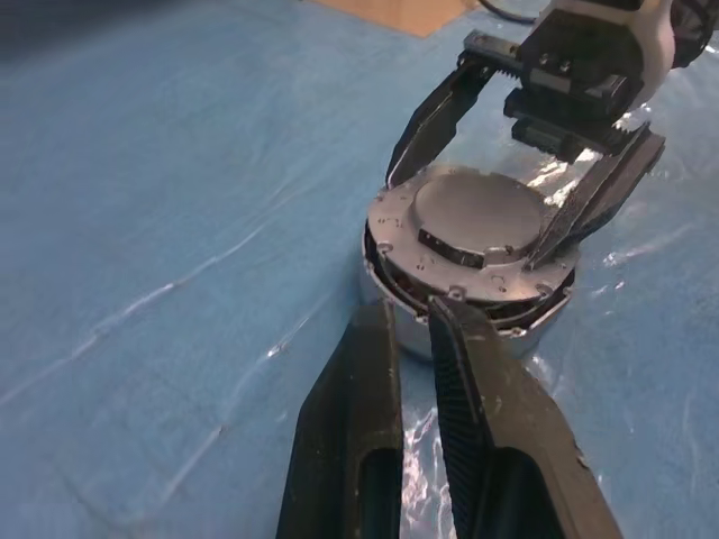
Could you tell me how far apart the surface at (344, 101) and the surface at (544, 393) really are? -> 301 millimetres
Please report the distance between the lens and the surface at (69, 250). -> 211 millimetres
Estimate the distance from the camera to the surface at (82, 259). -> 208 millimetres
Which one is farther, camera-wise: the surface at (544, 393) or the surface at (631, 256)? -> the surface at (631, 256)
